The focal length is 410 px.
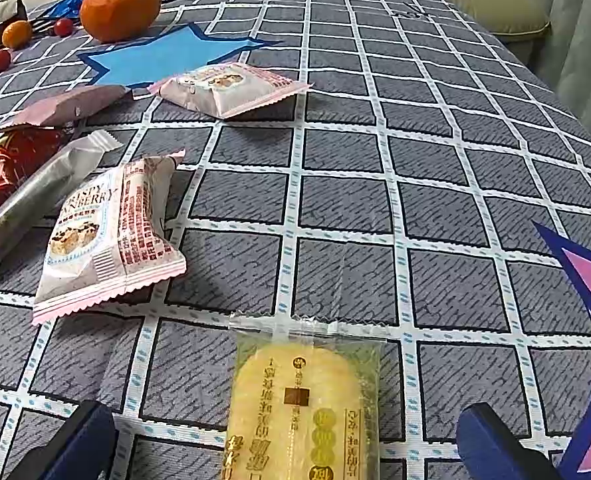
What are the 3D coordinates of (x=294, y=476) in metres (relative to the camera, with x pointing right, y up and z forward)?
(0.000, -0.054, 0.082)

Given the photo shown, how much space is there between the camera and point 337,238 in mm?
151

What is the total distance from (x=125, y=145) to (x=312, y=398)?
0.526ft

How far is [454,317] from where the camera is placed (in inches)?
5.14

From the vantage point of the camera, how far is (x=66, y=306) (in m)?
0.12

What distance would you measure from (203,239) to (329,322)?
0.185 ft

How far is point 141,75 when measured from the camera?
254 millimetres

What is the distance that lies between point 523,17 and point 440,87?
0.88 metres

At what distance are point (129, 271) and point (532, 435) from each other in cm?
13.5

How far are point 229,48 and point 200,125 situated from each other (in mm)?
115

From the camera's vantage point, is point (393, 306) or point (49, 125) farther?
point (49, 125)

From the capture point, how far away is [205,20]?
0.34m

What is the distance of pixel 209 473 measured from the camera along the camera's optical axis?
9.3 centimetres

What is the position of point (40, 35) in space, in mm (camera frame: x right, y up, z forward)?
(-292, 251, 371)

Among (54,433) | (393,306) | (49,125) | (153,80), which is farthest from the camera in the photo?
(153,80)

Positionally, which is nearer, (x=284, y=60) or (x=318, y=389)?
(x=318, y=389)

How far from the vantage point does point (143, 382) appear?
0.11m

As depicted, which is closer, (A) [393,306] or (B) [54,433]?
(B) [54,433]

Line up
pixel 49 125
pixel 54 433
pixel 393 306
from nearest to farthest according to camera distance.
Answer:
pixel 54 433, pixel 393 306, pixel 49 125

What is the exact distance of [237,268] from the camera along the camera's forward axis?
0.14m

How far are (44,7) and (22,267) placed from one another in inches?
22.52

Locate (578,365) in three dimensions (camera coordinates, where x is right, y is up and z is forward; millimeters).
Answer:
(102, -41, 116)

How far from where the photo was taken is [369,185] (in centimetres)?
17.3
